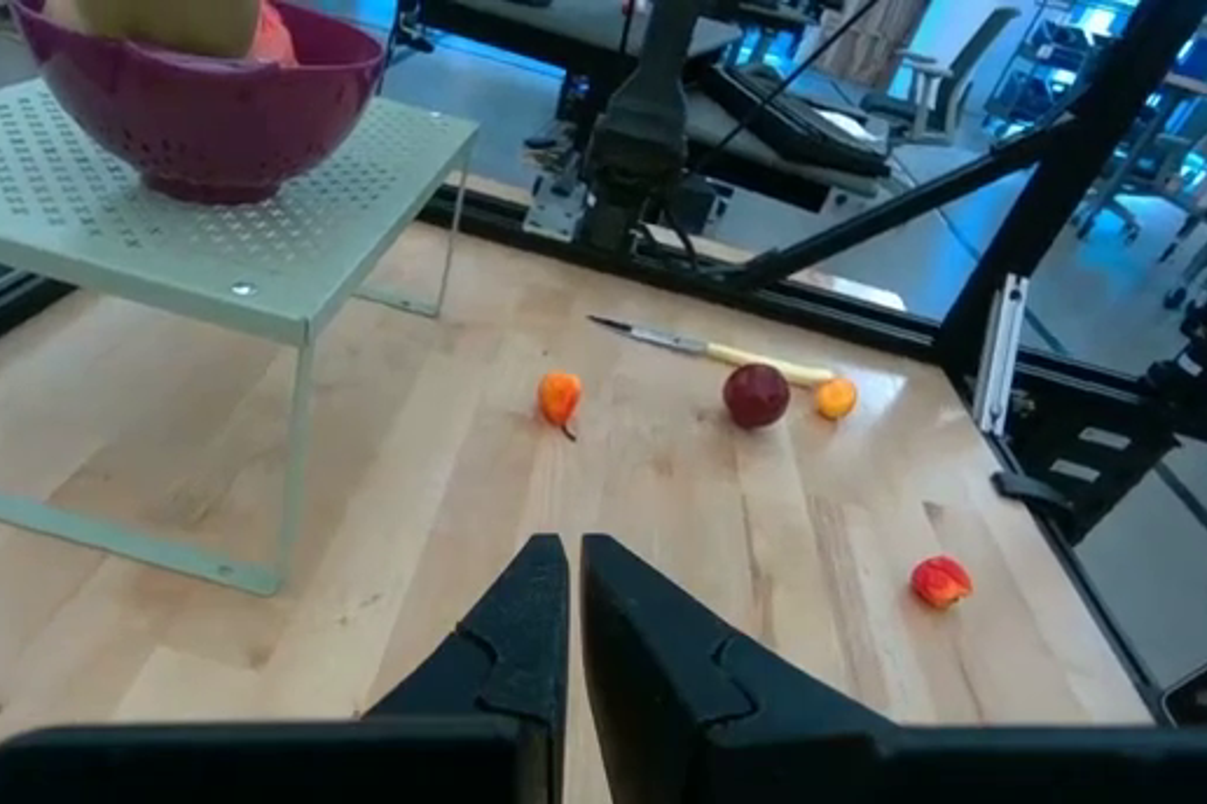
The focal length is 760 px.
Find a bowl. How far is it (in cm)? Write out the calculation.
Pixel: (223, 125)
Edge pixels: (58, 101), (365, 104)
Size in the image = sqrt((365 - 58)^2 + (104 - 101)^2) = 307 px
Real size: about 12.0 cm
Distance = focal length * real size / size in the image = 760 * 12.0 / 307 = 29.7 cm
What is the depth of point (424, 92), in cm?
357.9
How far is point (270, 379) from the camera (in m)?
0.500
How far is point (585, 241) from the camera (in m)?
0.763
